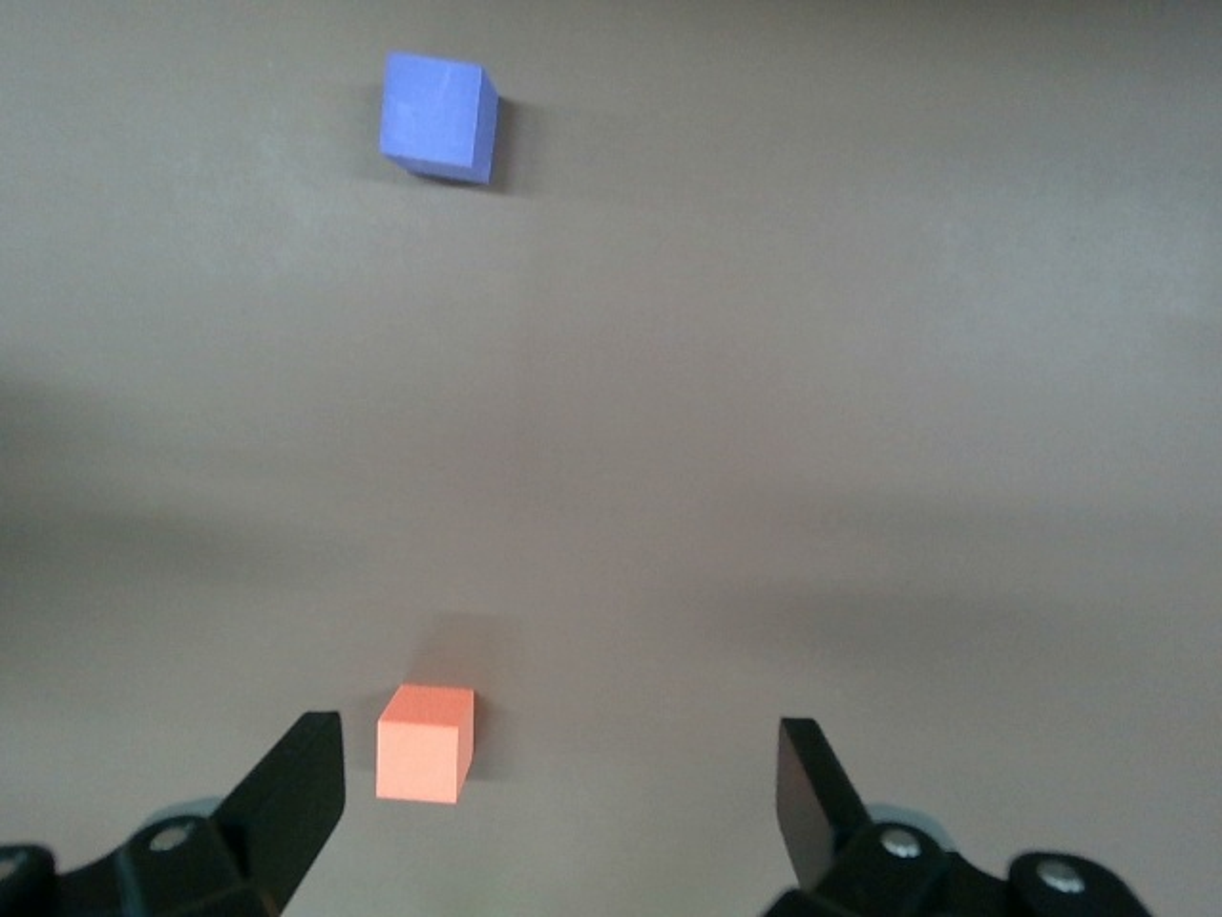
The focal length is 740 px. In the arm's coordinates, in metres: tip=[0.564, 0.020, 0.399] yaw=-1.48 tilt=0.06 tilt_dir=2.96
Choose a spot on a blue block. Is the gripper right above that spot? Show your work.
Blue block: at (440, 104)
Where the gripper would land: (604, 450)
Error right in the picture: about -0.097 m
Error up in the picture: about 0.229 m
Picture right, in the arm's axes = (cos(yaw), sin(yaw)) = (cos(-1.48), sin(-1.48)) = (0.091, -0.996)
Picture up, in the arm's axes = (-sin(yaw), cos(yaw)) = (0.996, 0.091)
Move = error right * picture right + error up * picture up = -0.097 * (0.091, -0.996) + 0.229 * (0.996, 0.091) = (0.219, 0.117) m
New position = tip + move = (0.564, 0.020) + (0.219, 0.117) = (0.783, 0.137) m
Distance to move = sqrt(0.219^2 + 0.117^2) = 0.248 m
Lined up (within 0.02 m)? 0.248 >= 0.02, so no
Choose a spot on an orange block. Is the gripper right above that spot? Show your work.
Orange block: at (426, 725)
Where the gripper would land: (604, 450)
Error right in the picture: about -0.133 m
Error up in the picture: about -0.196 m
Picture right, in the arm's axes = (cos(yaw), sin(yaw)) = (cos(-1.48), sin(-1.48)) = (0.091, -0.996)
Picture up, in the arm's axes = (-sin(yaw), cos(yaw)) = (0.996, 0.091)
Move = error right * picture right + error up * picture up = -0.133 * (0.091, -0.996) + (-0.196) * (0.996, 0.091) = (-0.207, 0.115) m
New position = tip + move = (0.564, 0.020) + (-0.207, 0.115) = (0.357, 0.135) m
Distance to move = sqrt((-0.207)^2 + 0.115^2) = 0.237 m
Lined up (within 0.02 m)? 0.237 >= 0.02, so no
